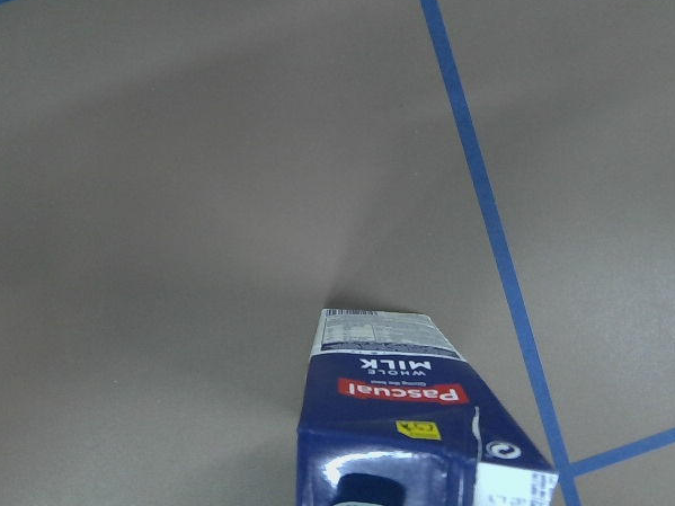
How far apart are the point at (521, 182) and the point at (150, 141) in real space, point to point? Measure in centimetres.

23

depth from camera for the point at (274, 438)
Measure in centimetres.

34

Give an estimate of the distance between the point at (274, 438) and the point at (19, 419). Measure in centimetres.

17

Estimate the distance that separates the point at (1, 90) and the point at (165, 116). Measure in centimetres.

10

What's the depth of the point at (436, 29) in this frame? Measure in centimetres.

33

From where this photo was taken, how far away is the point at (19, 419)? Measure in centimetres.

34

For this image, determine the depth of the point at (150, 141). Measure in centimetres.

33

